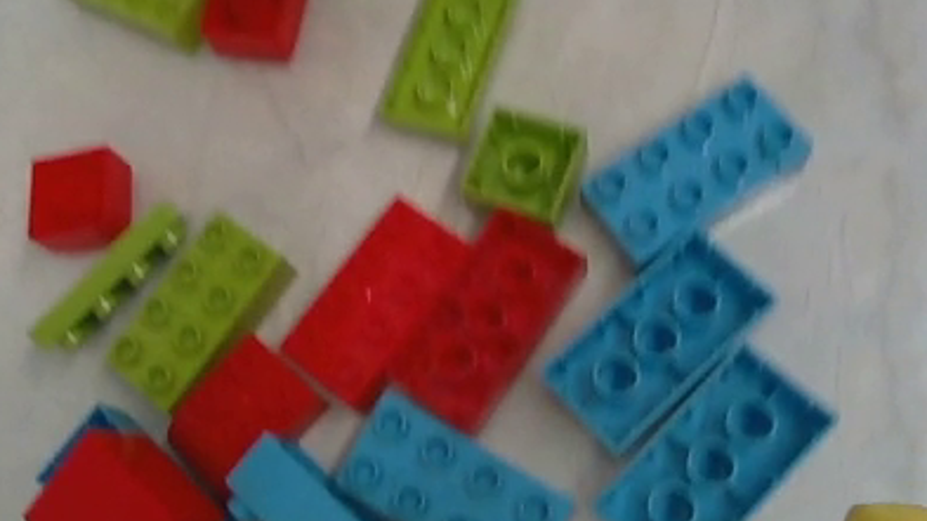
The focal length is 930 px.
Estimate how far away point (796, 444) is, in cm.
24.7
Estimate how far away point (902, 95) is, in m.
0.293
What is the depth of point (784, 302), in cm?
28.0
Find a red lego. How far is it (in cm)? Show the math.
Pixel: (79, 189)
Edge pixels: (31, 199), (130, 199)
Size in pixels = 130 − 31 = 99 px
Real size ≈ 3.5 cm
Depth = focal length × real size ÷ size in pixels = 930 × 3.5 ÷ 99 = 32.9 cm
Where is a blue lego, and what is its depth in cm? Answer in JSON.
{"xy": [413, 472], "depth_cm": 27.1}
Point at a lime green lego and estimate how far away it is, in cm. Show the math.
Pixel: (461, 24)
Edge pixels: (409, 34), (493, 66)
Size in pixels = √((493 − 409)² + (66 − 34)²) = 90 px
Real size ≈ 3.3 cm
Depth = focal length × real size ÷ size in pixels = 930 × 3.3 ÷ 90 = 34.1 cm
